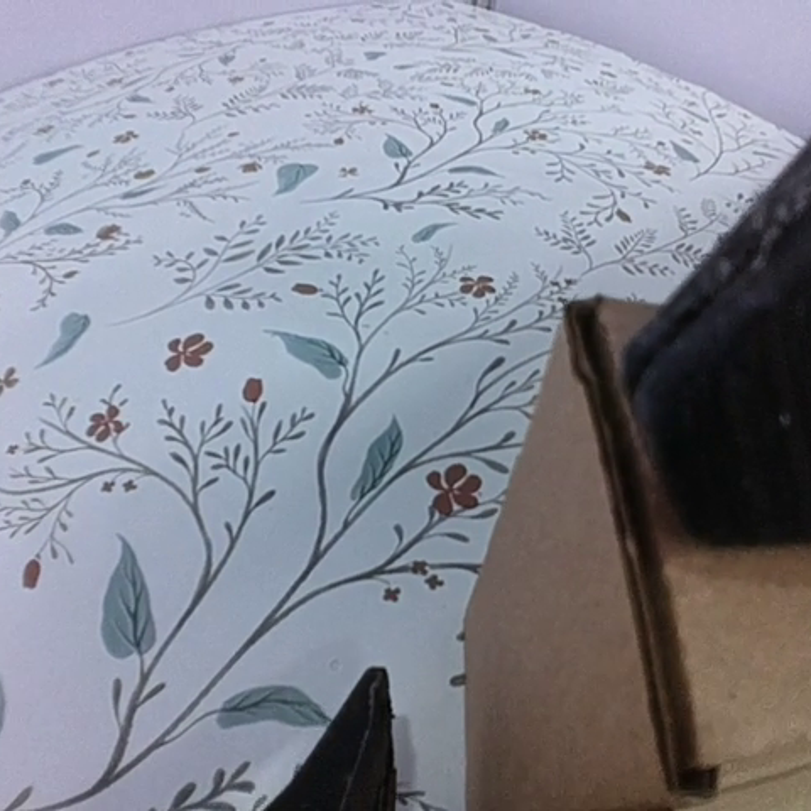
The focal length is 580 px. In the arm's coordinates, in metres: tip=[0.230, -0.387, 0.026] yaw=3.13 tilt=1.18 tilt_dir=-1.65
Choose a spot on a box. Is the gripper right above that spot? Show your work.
Box: pixel (653, 668)
Spot straight below the gripper: (468, 695)
Gap right in the picture ≈ 0.005 m
Gap up in the picture ≈ -0.012 m (measured in the arm's xy plane; from this camera angle, the point appears above the landing spot)
Picture right, in the arm's axes = (cos(yaw), sin(yaw)) = (cos(3.13), sin(3.13)) = (-1.000, 0.012)
Picture up, in the arm's axes = (-sin(yaw), cos(yaw)) = (-0.012, -1.000)
Move = gap right × picture right + gap up × picture up = 0.005 × (-1.000, 0.012) + (-0.012) × (-0.012, -1.000) = (-0.005, 0.012) m
Target = tip + move = (0.230, -0.387) + (-0.005, 0.012) = (0.225, -0.375) m
Length of the move = √((-0.005)² + 0.012²) = 0.013 m
Lined up (within 0.02 m)? 0.013 < 0.02, so yes
